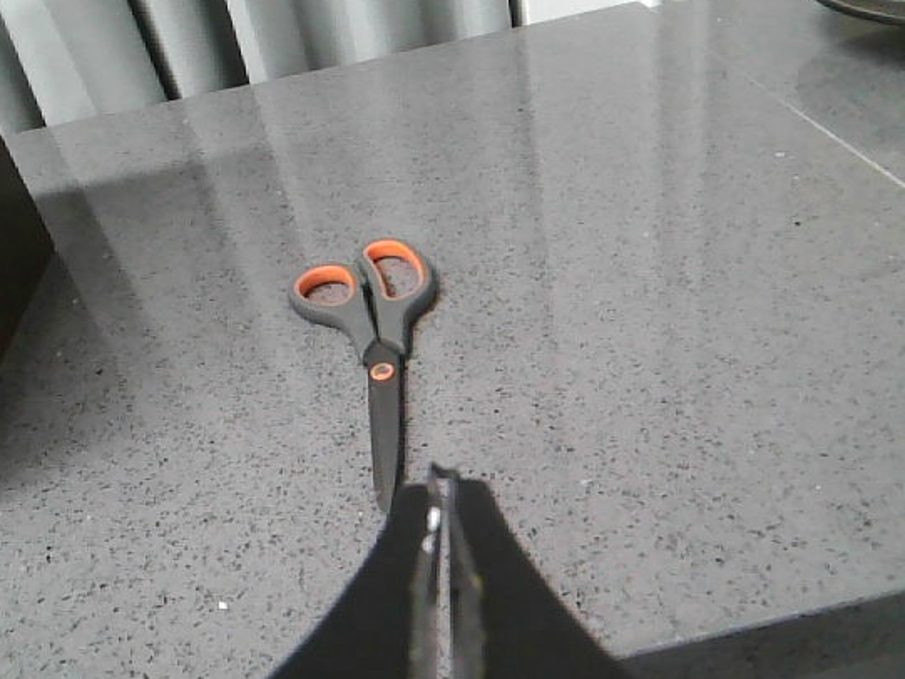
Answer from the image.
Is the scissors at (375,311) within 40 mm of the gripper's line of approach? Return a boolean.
False
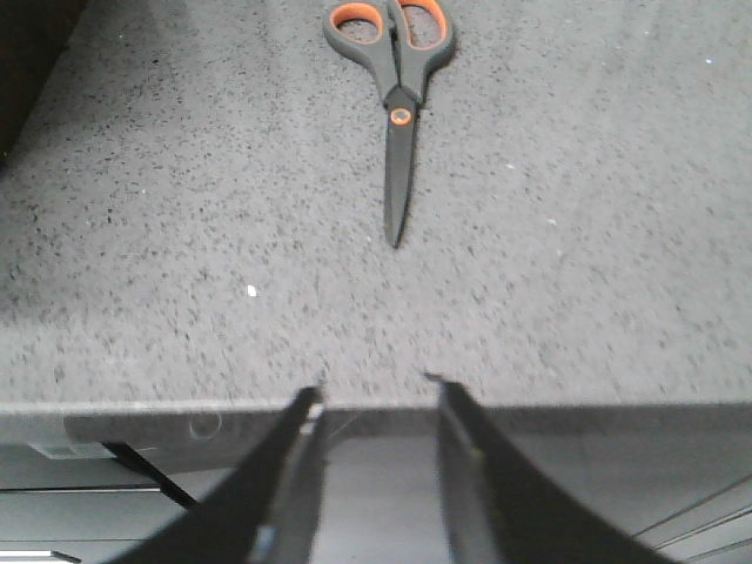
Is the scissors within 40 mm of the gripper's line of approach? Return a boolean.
False
